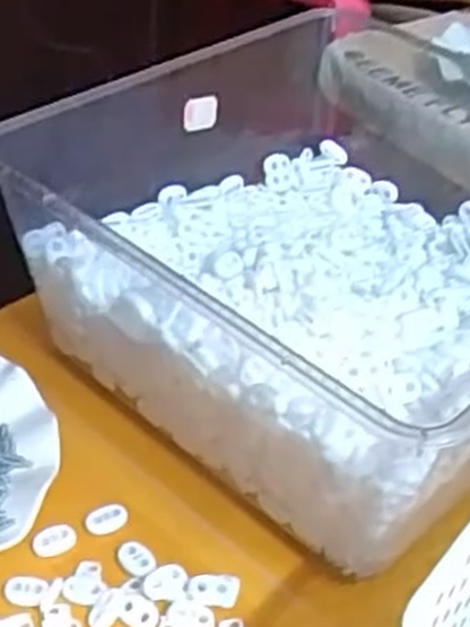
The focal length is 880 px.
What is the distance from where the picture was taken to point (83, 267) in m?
0.475

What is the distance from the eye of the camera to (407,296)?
0.499m

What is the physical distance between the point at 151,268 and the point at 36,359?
18.0cm

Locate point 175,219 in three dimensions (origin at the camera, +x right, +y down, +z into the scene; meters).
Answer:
(-0.037, -0.056, 0.566)

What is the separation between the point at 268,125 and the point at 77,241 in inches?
8.62

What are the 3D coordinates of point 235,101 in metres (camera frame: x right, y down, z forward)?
(0.000, -0.136, 0.608)

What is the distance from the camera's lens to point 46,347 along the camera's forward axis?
0.565 meters

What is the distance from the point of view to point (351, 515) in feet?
1.308

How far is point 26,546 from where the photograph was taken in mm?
438

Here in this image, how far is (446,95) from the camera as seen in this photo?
2.811 ft

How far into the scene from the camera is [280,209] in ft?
2.066

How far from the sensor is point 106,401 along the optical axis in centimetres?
52.2

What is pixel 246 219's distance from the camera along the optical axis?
58.3cm

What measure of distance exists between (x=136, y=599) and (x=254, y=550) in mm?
71

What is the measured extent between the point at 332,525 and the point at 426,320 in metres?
0.133

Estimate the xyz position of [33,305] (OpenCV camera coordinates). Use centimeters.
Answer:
(-13.6, -0.3, 60.2)
